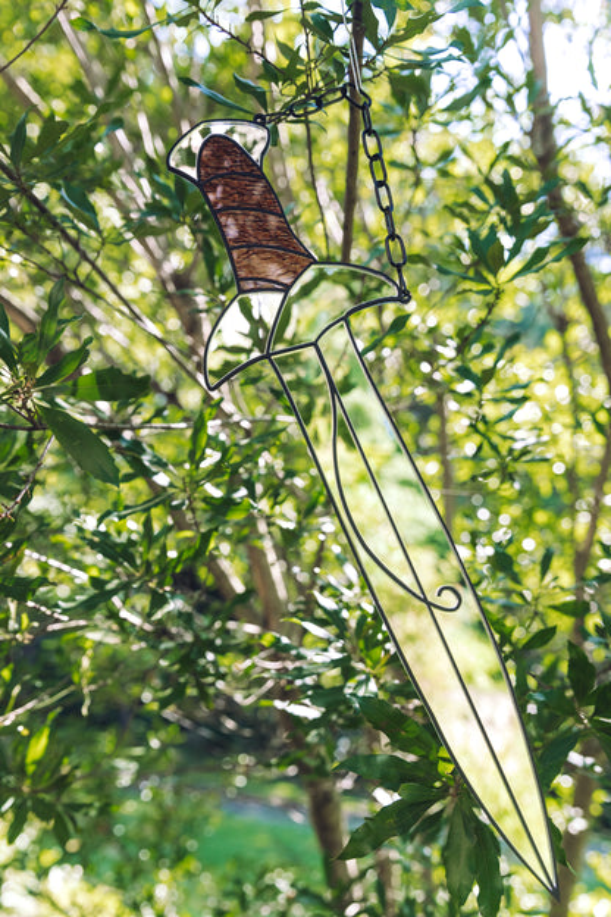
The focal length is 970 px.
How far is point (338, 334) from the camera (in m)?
0.42
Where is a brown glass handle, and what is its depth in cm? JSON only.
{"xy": [248, 218], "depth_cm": 42.2}
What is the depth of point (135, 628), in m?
0.65
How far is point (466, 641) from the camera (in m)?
0.39
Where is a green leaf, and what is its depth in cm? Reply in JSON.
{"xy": [460, 854], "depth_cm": 46.7}
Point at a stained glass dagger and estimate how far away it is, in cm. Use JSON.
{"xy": [367, 473], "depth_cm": 39.6}
